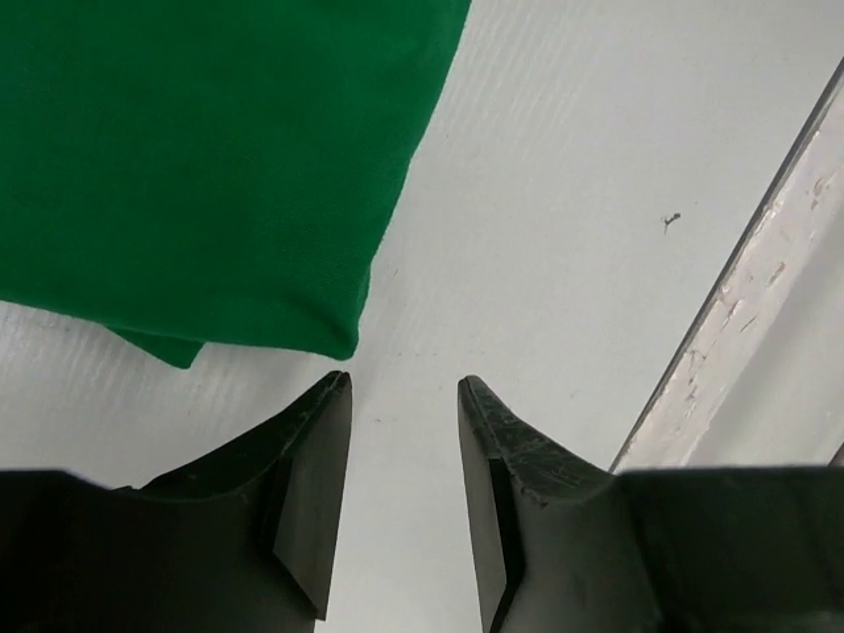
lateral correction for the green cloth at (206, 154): left
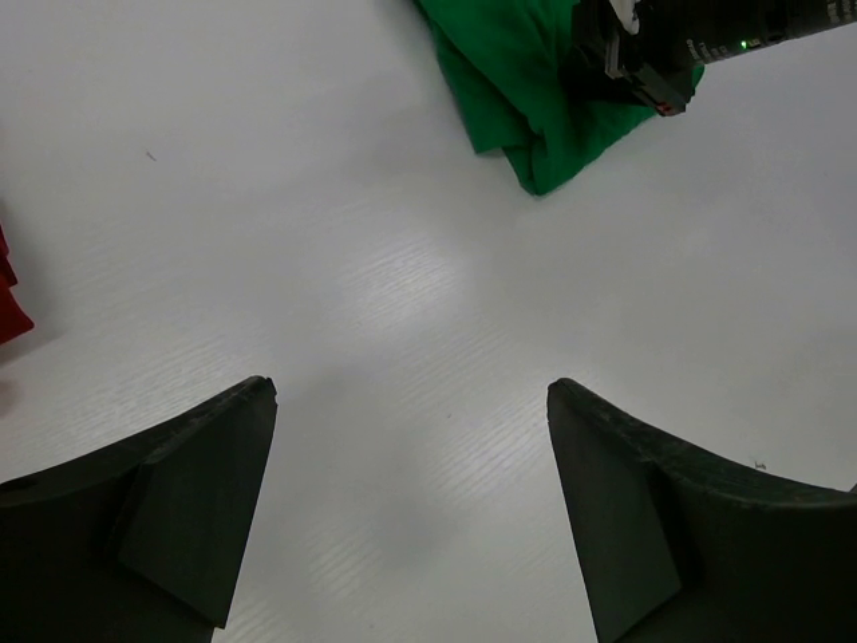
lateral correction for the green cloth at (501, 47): right
